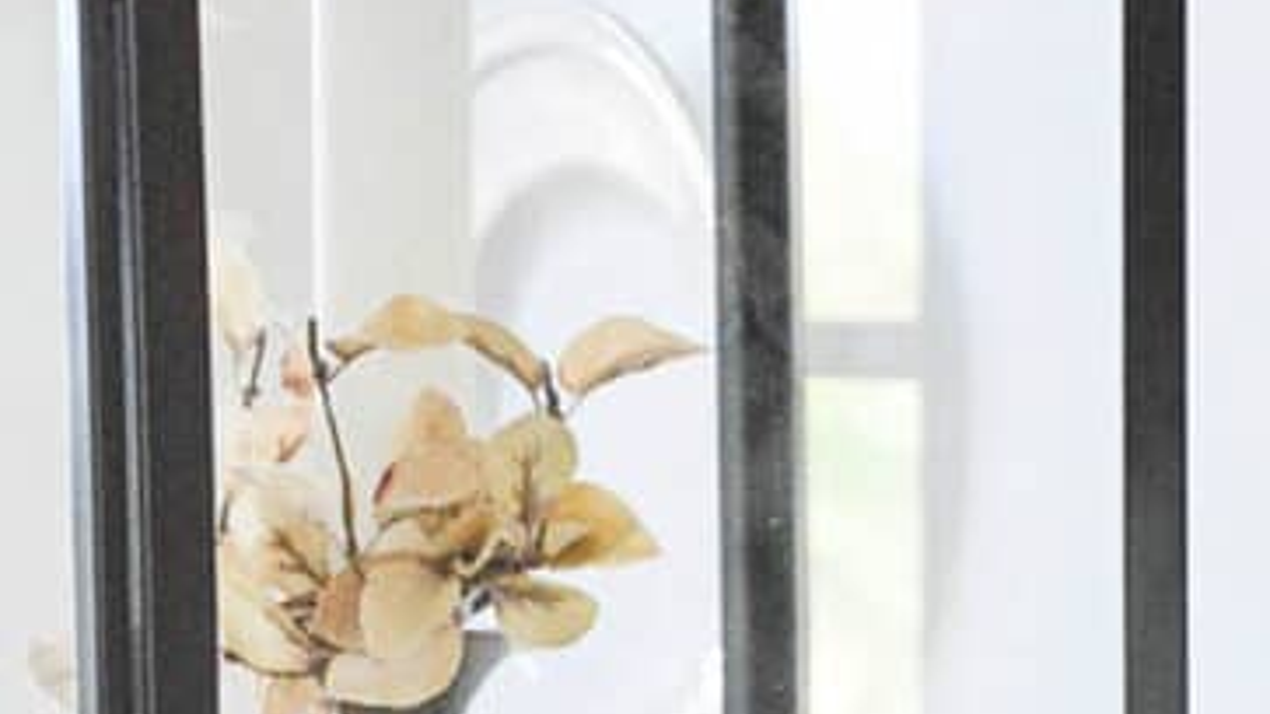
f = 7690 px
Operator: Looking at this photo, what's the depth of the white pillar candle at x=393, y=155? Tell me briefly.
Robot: Roughly 1.71 meters from the viewpoint.
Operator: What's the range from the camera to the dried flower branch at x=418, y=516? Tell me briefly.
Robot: Roughly 1.72 meters from the viewpoint.
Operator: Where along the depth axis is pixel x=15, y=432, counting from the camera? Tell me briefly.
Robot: Depth: 1.74 meters.
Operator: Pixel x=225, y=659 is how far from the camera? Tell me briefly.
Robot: 1.70 meters, roughly.
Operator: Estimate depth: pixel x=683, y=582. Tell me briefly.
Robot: Looks like 1.75 meters.
